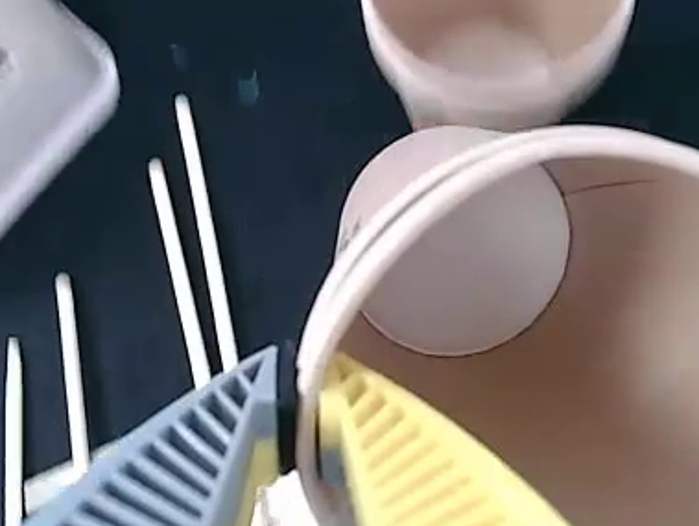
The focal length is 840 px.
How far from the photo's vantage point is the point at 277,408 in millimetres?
119

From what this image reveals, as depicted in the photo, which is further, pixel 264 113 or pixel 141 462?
pixel 264 113

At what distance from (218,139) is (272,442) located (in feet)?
0.799

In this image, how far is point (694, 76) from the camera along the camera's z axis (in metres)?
0.328

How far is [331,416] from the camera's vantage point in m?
0.116

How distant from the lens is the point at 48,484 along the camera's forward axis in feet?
1.043

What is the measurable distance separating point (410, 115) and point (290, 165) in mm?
53

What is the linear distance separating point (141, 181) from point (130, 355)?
0.235 ft

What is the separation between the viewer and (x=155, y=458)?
104 mm

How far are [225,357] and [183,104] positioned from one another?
109 mm

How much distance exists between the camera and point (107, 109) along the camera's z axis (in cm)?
35.3

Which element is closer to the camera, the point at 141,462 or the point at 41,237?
the point at 141,462

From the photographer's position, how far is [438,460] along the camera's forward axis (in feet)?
0.338

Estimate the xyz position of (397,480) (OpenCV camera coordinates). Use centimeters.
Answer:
(0.6, 2.6, 10.0)

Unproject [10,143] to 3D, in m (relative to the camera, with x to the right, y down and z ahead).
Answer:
(-0.132, -0.047, 0.324)

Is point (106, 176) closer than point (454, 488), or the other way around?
point (454, 488)

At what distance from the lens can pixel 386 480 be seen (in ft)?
0.330
